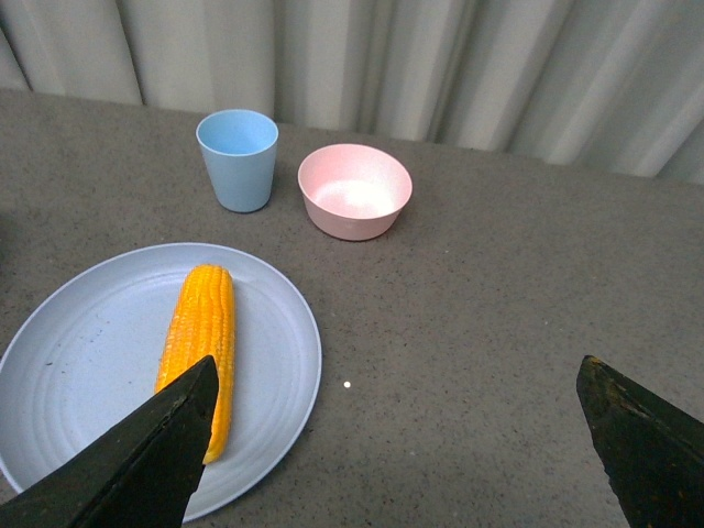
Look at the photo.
If the only one of the corn and the cup left unmoved is the one nearest the lens, is the corn left unmoved?

Yes.

Would the cup lead if the cup and the corn got reeled in toward the camera together?

No.

